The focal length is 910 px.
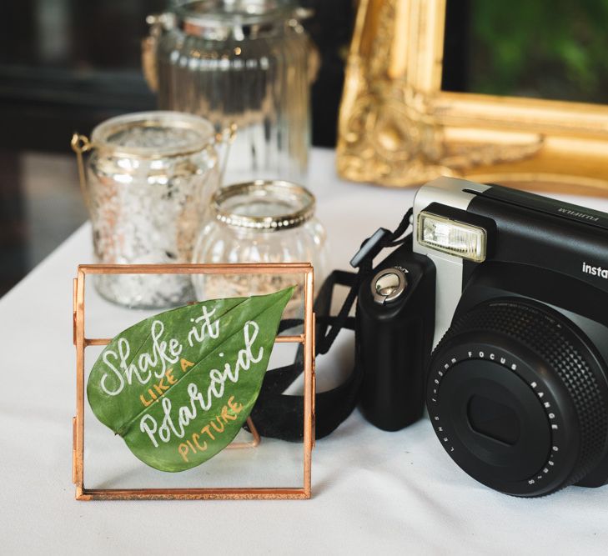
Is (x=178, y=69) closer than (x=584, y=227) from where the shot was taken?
No

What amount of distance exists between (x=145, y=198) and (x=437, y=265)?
0.26 m

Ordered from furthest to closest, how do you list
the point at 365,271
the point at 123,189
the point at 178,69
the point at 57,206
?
the point at 57,206
the point at 178,69
the point at 123,189
the point at 365,271

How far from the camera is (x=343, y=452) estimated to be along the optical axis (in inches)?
22.8

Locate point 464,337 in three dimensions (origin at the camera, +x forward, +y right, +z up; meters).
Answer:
(0.51, 0.09, -0.03)

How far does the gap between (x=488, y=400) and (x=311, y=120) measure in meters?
0.65

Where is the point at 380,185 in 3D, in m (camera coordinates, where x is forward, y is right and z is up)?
(0.96, 0.08, 0.10)

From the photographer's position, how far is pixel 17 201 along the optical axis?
4.91 ft

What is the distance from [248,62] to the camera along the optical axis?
0.88m

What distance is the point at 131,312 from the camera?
0.58 m

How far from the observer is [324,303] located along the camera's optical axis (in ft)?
2.21

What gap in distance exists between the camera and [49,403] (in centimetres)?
62

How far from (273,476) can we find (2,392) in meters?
0.21

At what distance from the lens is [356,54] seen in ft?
3.00

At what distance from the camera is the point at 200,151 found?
0.72 meters

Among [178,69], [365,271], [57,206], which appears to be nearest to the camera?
[365,271]

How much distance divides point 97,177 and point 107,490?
11.4 inches

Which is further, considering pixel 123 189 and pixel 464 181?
pixel 123 189

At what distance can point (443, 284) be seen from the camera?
56 cm

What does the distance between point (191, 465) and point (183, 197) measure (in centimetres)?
26

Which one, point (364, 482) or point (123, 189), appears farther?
point (123, 189)

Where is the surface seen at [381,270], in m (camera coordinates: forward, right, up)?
(0.56, 0.05, 0.00)

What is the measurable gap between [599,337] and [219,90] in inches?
20.3
